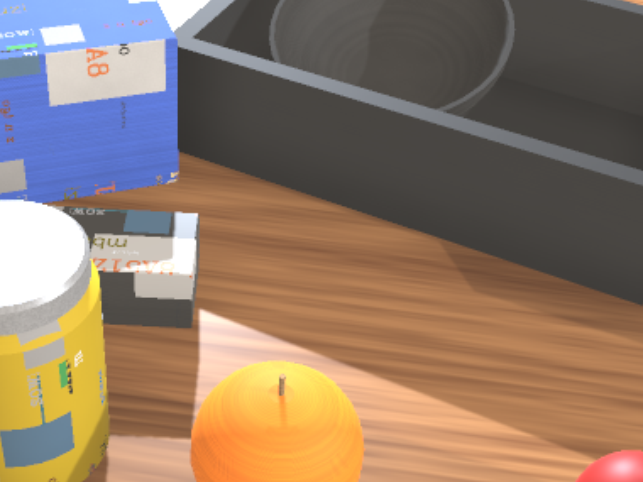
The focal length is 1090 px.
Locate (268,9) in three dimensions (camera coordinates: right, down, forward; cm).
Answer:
(-3.6, -15.7, 73.2)

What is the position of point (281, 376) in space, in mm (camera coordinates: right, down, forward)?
(-16, 54, 435)

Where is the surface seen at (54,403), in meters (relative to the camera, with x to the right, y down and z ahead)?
(-0.106, 0.065, 0.434)

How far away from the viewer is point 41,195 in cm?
62.3

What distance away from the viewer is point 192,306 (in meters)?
0.551

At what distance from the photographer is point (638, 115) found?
74.2 centimetres

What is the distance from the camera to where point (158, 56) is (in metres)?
0.592

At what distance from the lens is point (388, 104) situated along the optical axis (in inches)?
23.54

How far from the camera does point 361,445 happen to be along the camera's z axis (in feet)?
1.493

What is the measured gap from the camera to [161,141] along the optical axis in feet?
2.063

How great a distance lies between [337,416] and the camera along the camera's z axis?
0.444m

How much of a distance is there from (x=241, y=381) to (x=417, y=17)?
34.8 cm

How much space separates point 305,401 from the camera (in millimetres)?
441
